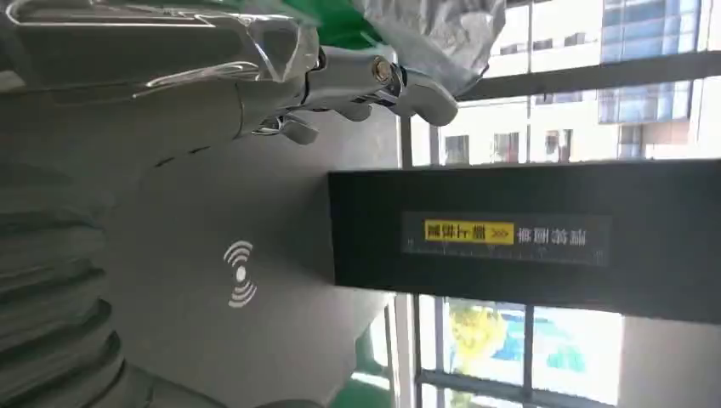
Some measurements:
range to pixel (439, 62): 333 mm.
